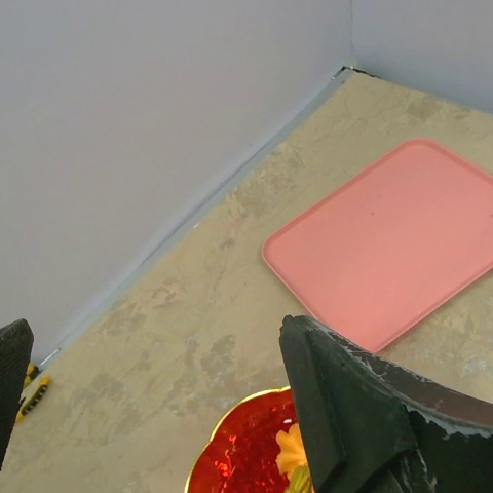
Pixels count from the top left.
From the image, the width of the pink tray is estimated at 30.7 cm.
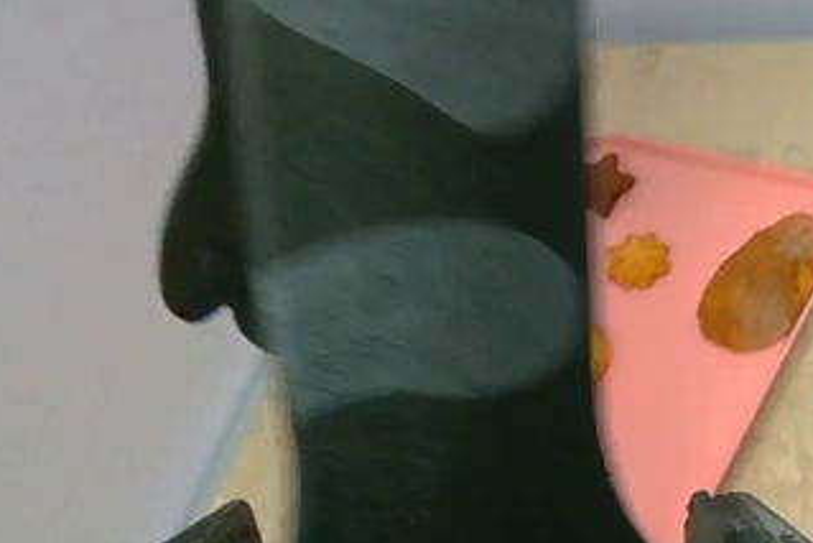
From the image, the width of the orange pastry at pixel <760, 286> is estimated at 5.5 cm.
